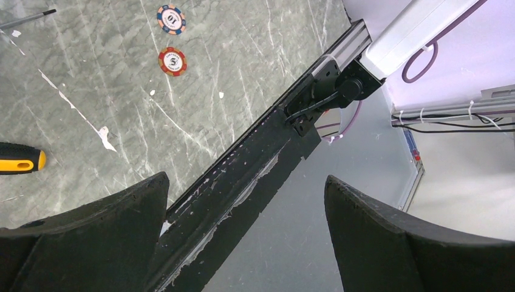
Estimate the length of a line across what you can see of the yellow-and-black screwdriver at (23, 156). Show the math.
Actual span: about 2.7 cm
Edges: (23, 145), (23, 173)
Span in the image = 173 - 145 = 28 px
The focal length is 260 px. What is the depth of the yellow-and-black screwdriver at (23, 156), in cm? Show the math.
Distance = focal length * actual span / span in the image = 260 * 2.7 / 28 = 25.1 cm
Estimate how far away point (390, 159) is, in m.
0.76
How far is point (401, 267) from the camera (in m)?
0.07
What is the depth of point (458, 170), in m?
0.95
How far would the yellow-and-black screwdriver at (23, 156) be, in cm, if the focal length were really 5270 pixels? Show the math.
Distance = focal length * actual span / span in the image = 5270 * 2.7 / 28 = 508.2 cm
